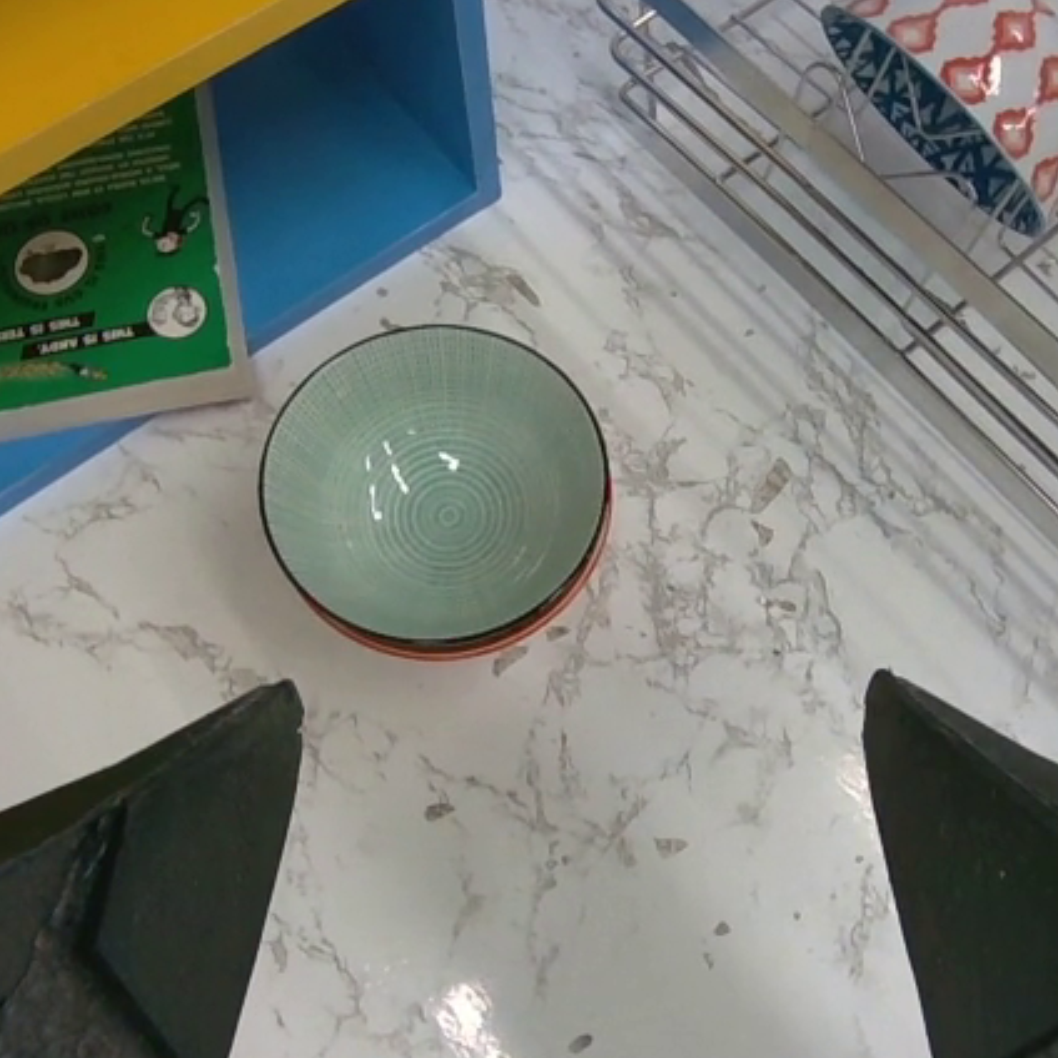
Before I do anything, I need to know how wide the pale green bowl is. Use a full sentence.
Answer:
The width of the pale green bowl is 11.2 centimetres.
